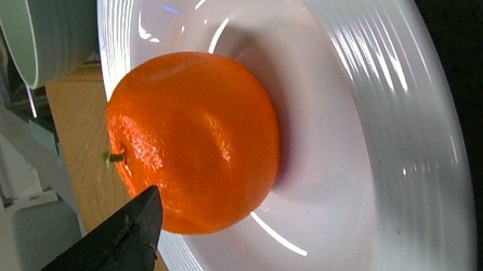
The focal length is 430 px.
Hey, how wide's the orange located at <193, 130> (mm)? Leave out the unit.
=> 63
